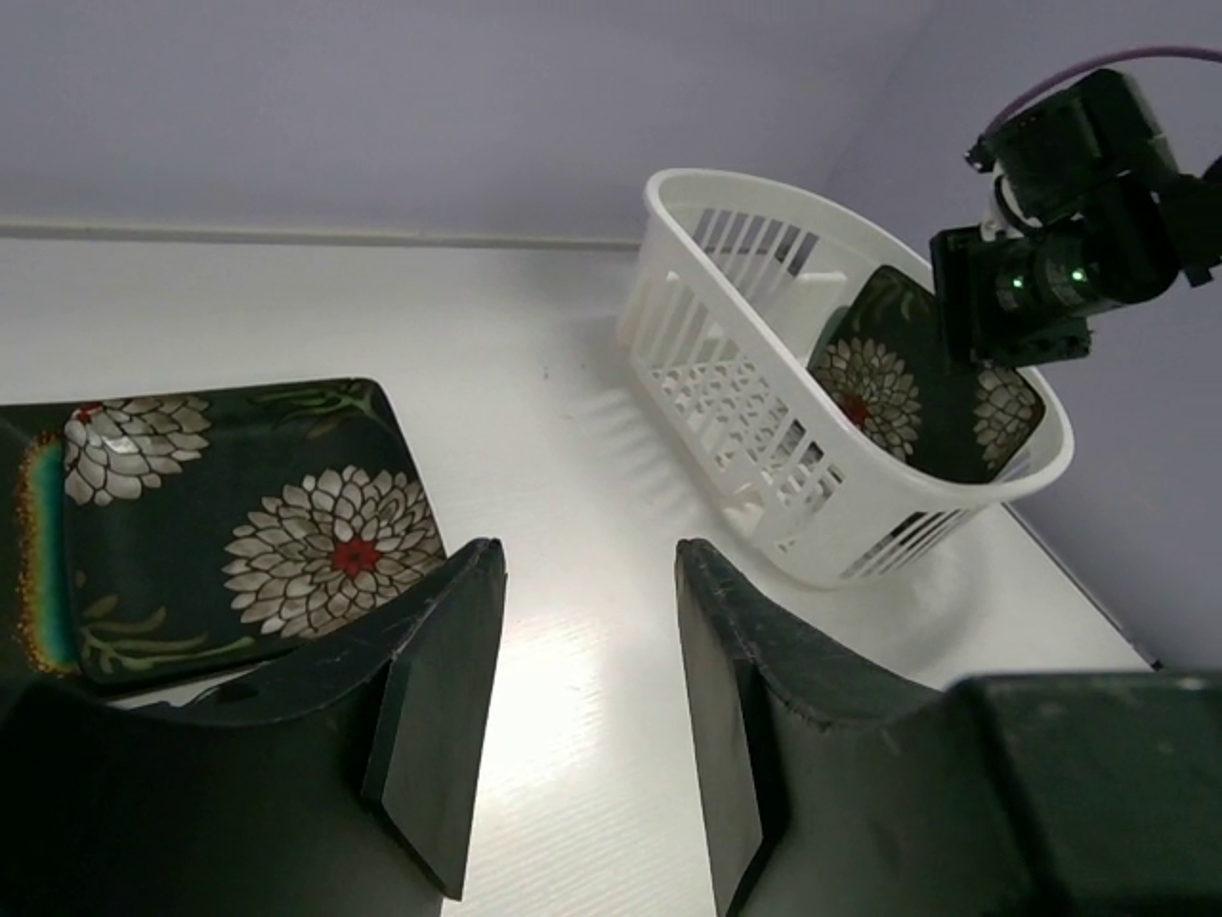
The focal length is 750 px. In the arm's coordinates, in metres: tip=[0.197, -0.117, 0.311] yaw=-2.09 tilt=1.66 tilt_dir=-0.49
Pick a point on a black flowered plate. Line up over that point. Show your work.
Black flowered plate: pixel (201, 533)
Going straight down, the gripper lands: below the image
Offset right in the image ≈ -0.145 m
Offset up in the image ≈ 0.182 m
Image right, in the arm's axes = (cos(yaw), sin(yaw)) = (cos(-2.09), sin(-2.09)) = (-0.496, -0.868)
Image up, in the arm's axes = (-sin(yaw), cos(yaw)) = (0.868, -0.496)
Move = offset right × image right + offset up × image up = -0.145 × (-0.496, -0.868) + 0.182 × (0.868, -0.496) = (0.230, 0.036) m
Target = tip + move = (0.197, -0.117) + (0.230, 0.036) = (0.427, -0.081) m
Distance to move = √(0.230² + 0.036²) = 0.233 m
Lined up to begin with (within 0.02 m)? 0.233 ≥ 0.02, so no
